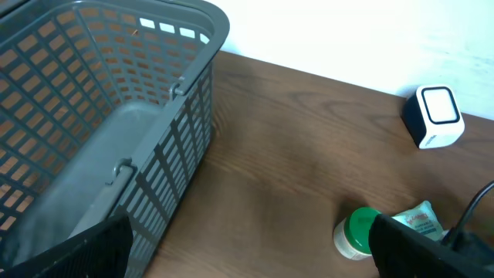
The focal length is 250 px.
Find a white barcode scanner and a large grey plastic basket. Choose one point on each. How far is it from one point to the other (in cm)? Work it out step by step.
White barcode scanner: at (431, 114), depth ~ 52.2 cm
Large grey plastic basket: at (106, 72), depth ~ 47.5 cm
Gap across the image ~ 65.8 cm
Depth gap = 52.2 - 47.5 = 4.7 cm
Distance = sqrt(gap across the image**2 + depth gap**2) = sqrt(65.8**2 + 4.7**2) = 66.0 cm
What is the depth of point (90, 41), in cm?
42.3
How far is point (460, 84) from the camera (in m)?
0.571
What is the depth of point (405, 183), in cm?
51.1
